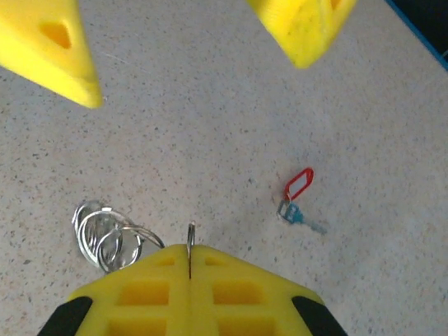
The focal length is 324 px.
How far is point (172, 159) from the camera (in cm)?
33.7
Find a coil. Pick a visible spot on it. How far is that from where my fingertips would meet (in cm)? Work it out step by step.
Where the fingertips would meet: pixel (190, 261), depth ≈ 9.3 cm
Coil: pixel (107, 233), depth ≈ 28.3 cm
Ahead = object depth − fingertip depth = 28.3 − 9.3 = 19.0 cm
Right of the fingertips ≈ -7.1 cm
Down from the fingertips ≈ 4.6 cm
Straight-line distance = √(ahead² + right² + down²) = √(19.0² + (-7.1)² + 4.6²) = 20.8 cm
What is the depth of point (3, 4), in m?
0.06
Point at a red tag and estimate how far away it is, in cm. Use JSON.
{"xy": [299, 184], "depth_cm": 35.0}
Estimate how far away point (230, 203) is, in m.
0.32
